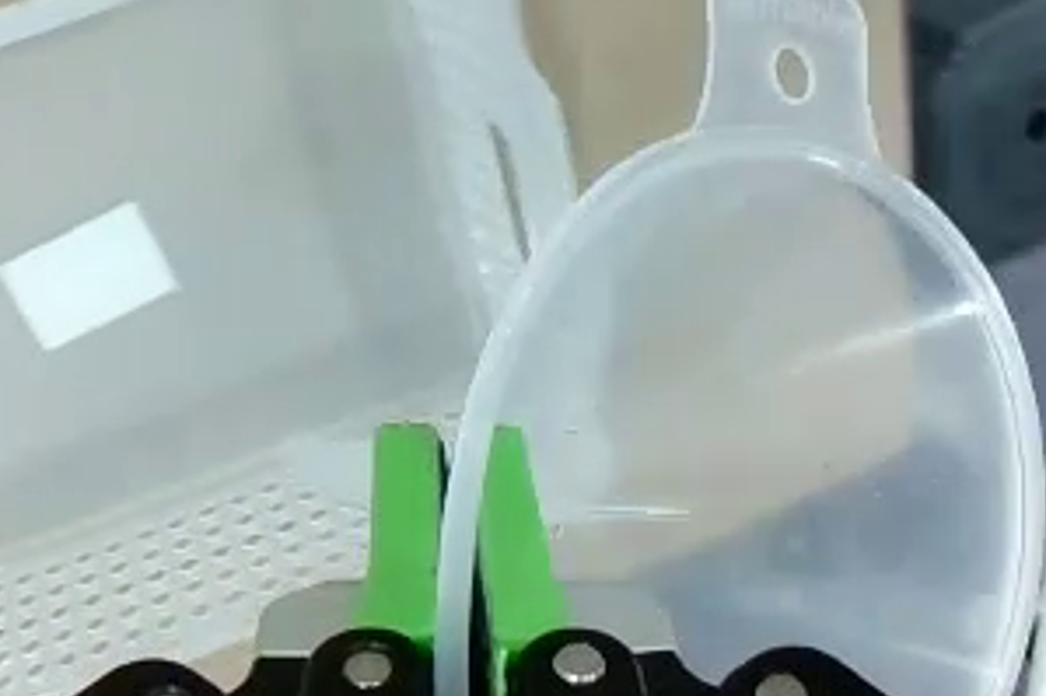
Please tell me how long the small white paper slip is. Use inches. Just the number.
2.1
